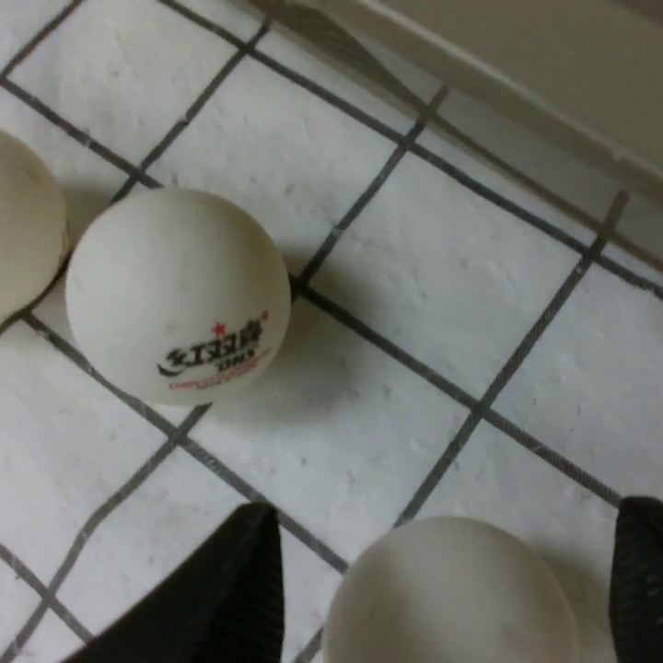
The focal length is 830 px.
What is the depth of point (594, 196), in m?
0.157
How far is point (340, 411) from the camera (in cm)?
17.1
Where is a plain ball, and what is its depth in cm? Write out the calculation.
Position in the image: (448, 595)
Opposite edges: (338, 590), (561, 590)
Apparent span = 561 - 338 = 223 px
Physical span ≈ 3.5 cm
Distance from the camera = focal length * physical span / apparent span = 830 * 3.5 / 223 = 13.0 cm
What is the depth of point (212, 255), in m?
0.146
